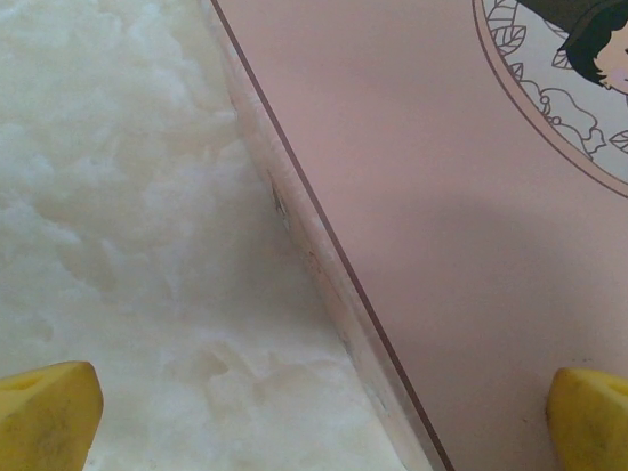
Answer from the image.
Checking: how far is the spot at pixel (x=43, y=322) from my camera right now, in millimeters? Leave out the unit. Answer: 177
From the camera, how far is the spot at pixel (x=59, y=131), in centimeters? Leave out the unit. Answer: 19.6
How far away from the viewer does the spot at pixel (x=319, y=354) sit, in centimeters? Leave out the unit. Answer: 17.9
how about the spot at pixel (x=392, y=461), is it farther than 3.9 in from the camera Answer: Yes
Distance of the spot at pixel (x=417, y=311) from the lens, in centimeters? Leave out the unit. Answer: 9.6
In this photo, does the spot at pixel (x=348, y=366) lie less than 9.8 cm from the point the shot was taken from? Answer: No
